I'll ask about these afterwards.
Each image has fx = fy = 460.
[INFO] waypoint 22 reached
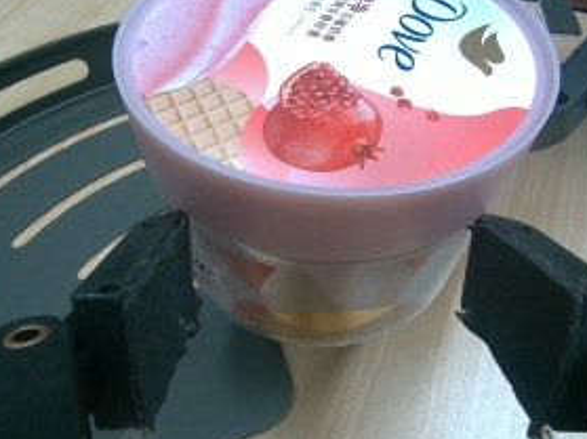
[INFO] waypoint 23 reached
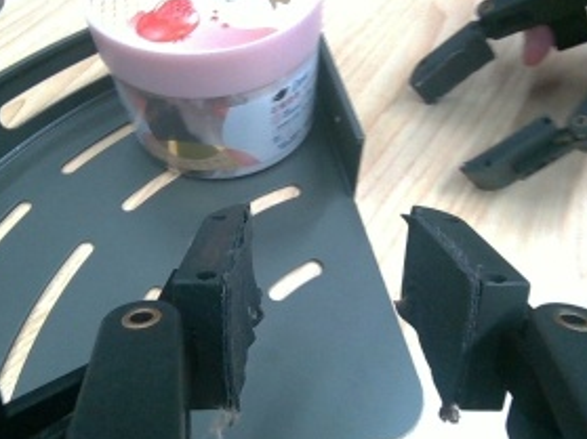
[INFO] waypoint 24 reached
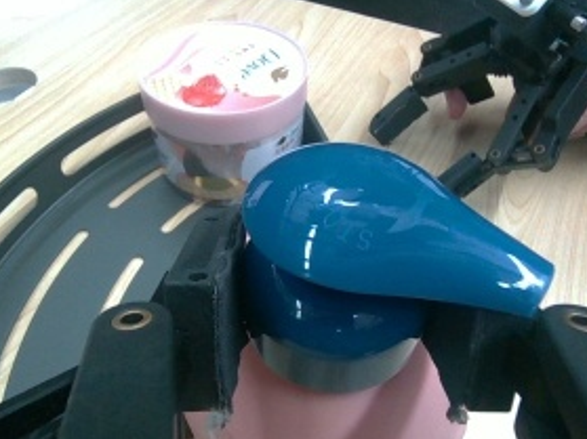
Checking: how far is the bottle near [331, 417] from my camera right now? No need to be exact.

10 centimeters.

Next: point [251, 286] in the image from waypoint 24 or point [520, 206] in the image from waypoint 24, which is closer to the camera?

Point [251, 286] in the image from waypoint 24.

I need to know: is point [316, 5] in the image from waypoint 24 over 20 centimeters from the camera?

Yes.

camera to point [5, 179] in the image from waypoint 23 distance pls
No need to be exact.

21 centimeters.

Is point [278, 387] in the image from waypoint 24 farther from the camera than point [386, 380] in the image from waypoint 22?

No.

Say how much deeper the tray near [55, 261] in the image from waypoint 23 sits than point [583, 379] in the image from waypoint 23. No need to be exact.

13 centimeters.

